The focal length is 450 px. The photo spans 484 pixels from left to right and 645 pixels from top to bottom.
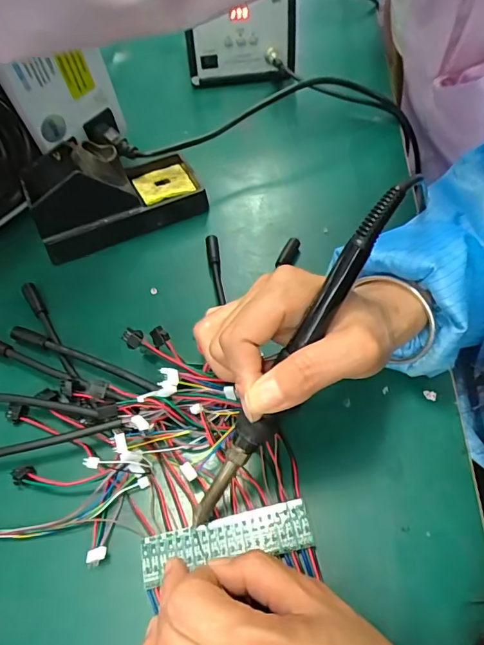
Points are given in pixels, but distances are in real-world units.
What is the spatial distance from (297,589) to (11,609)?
16.3cm

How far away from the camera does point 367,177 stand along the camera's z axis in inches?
18.82

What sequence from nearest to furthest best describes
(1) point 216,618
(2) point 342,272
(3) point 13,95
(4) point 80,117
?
(1) point 216,618, (2) point 342,272, (3) point 13,95, (4) point 80,117

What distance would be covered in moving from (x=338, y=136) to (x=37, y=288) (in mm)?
355

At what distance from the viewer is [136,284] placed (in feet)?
1.244

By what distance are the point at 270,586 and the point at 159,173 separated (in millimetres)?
370

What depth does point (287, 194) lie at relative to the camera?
17.70 inches

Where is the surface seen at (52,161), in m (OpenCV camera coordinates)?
(-0.164, -0.139, 0.387)

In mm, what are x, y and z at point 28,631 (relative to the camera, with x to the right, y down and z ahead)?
(-116, 167, 243)

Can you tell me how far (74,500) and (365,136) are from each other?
1.498ft

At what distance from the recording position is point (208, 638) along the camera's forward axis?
0.183 metres

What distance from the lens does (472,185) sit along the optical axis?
1.152ft

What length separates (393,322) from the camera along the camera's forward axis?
260 millimetres

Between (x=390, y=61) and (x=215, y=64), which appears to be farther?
(x=390, y=61)

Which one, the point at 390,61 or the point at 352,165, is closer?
the point at 352,165

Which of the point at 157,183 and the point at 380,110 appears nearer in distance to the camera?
the point at 157,183

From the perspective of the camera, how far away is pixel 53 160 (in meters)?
0.387

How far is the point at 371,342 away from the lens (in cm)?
21.1

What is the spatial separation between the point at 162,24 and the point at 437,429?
280 millimetres

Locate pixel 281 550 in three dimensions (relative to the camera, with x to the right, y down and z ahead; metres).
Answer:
(0.022, 0.127, 0.249)

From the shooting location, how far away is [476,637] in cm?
22.0

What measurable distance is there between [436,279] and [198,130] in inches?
18.87

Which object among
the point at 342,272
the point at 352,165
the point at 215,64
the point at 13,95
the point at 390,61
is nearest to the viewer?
the point at 342,272
